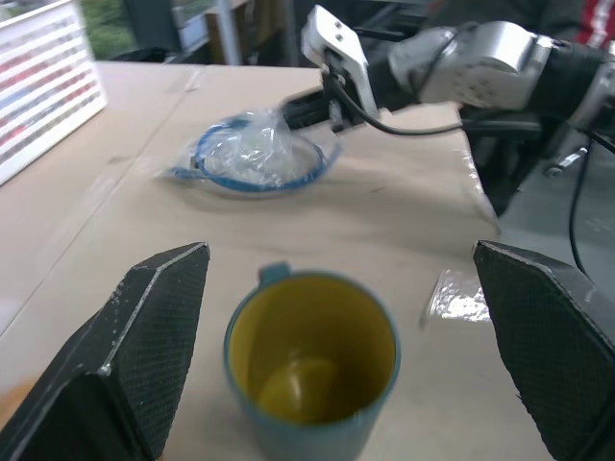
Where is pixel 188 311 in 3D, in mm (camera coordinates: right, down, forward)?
(-27, 18, 87)

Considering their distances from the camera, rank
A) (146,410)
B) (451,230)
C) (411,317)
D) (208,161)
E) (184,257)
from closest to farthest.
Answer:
1. (146,410)
2. (184,257)
3. (411,317)
4. (451,230)
5. (208,161)

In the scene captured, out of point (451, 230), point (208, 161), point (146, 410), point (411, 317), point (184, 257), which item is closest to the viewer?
point (146, 410)

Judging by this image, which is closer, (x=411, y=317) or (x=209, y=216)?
(x=411, y=317)

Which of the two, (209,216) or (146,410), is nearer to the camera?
(146,410)

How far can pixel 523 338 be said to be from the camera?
0.080 m

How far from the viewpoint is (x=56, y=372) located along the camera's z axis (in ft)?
0.188

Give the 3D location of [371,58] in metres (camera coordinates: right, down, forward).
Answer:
(0.058, -0.159, 0.344)

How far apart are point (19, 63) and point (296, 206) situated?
0.331 metres

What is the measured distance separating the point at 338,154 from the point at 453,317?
22.8 cm

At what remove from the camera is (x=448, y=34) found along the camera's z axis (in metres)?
0.321

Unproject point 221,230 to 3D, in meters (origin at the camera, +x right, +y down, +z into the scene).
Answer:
(-0.082, -0.002, 0.361)

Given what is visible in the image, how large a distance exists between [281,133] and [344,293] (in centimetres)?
28.6

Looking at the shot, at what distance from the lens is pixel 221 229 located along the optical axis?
362mm

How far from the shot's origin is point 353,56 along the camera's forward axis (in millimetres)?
317

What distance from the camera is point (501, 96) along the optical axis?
0.312m

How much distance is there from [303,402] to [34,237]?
303 mm

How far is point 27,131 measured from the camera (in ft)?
1.370

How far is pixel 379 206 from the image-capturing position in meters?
0.375

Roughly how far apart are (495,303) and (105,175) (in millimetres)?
444

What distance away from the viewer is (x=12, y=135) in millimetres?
403

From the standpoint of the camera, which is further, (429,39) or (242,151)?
(242,151)

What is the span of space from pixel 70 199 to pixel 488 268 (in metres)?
0.429
